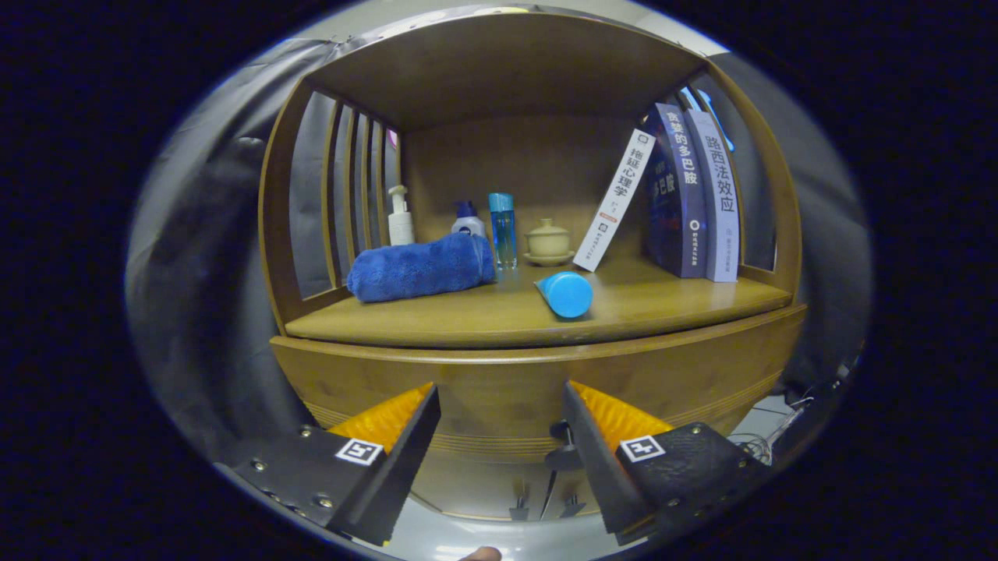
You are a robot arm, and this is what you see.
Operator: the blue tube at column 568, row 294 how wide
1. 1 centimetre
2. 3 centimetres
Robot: 2
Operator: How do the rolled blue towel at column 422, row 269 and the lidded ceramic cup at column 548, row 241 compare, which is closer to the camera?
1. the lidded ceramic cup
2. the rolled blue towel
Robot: 2
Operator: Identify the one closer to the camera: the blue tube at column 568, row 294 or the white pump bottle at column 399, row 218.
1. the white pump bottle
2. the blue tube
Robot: 2
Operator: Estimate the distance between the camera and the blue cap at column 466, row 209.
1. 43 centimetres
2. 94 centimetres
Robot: 1
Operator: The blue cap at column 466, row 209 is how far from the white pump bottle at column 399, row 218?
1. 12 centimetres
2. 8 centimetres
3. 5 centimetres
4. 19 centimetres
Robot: 1
